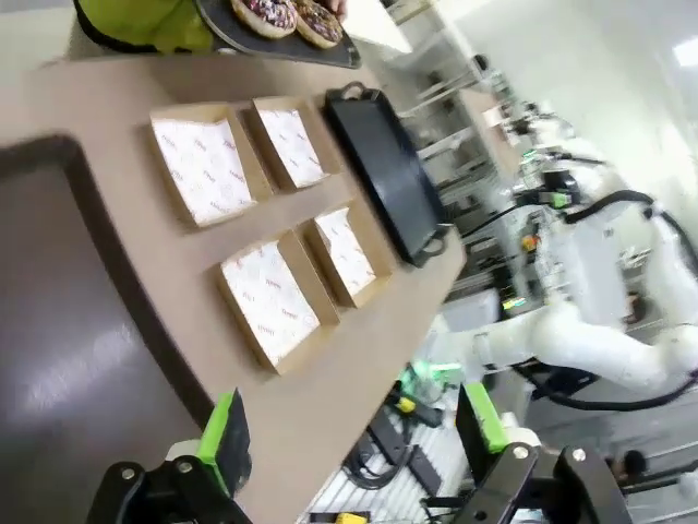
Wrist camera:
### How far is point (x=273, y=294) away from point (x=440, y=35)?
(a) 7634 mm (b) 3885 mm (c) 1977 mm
b

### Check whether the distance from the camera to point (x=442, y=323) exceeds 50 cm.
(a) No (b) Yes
b

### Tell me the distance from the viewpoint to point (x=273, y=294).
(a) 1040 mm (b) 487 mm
b

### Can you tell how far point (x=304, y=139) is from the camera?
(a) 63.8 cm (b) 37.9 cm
a

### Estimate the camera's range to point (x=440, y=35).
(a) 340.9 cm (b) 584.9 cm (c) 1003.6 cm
a

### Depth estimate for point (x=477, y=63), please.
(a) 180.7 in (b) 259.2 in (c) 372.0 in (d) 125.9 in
d

